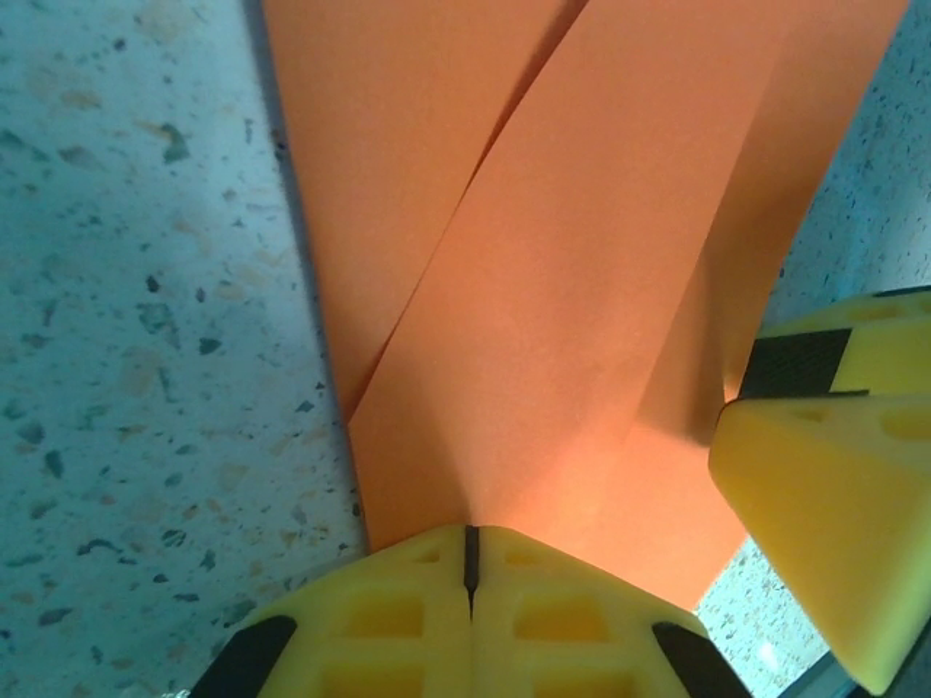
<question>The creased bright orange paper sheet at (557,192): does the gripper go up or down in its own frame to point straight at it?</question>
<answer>Up.</answer>
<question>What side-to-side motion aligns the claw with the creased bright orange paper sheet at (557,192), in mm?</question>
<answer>Right: 12 mm.</answer>
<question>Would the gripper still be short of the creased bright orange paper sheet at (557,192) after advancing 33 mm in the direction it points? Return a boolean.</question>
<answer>False</answer>
